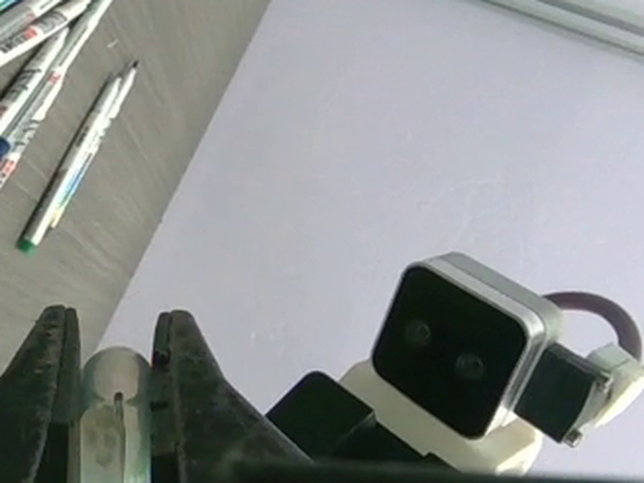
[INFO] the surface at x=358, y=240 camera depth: 849 millimetres
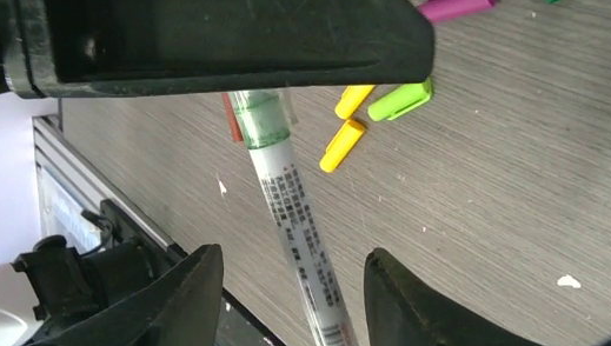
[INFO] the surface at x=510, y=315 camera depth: 279 millimetres
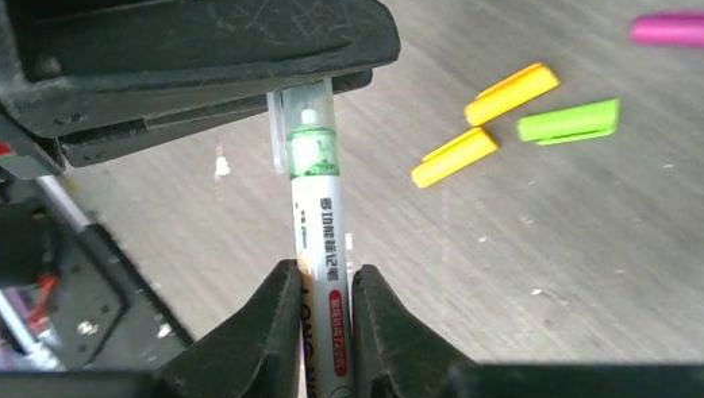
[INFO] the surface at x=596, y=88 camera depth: 256 millimetres
